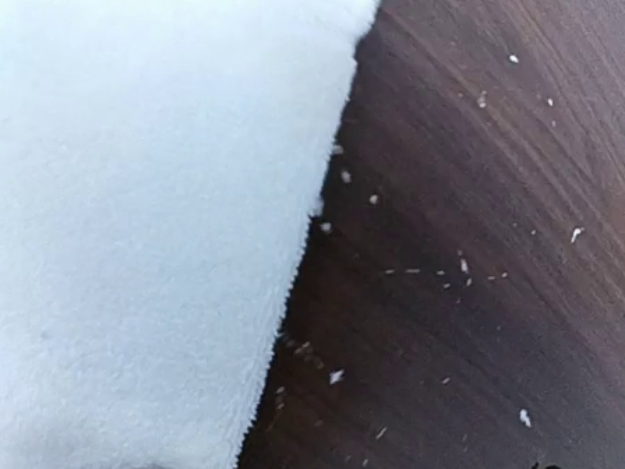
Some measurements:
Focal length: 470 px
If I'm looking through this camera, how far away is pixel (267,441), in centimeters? About 11.2 cm.
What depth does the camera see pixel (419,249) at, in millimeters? About 129 mm from the camera.
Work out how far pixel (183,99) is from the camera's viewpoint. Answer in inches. 4.1 in.
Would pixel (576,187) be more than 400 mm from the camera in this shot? No
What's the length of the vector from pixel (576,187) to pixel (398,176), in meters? They're about 0.079 m apart.
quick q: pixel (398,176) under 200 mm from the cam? Yes
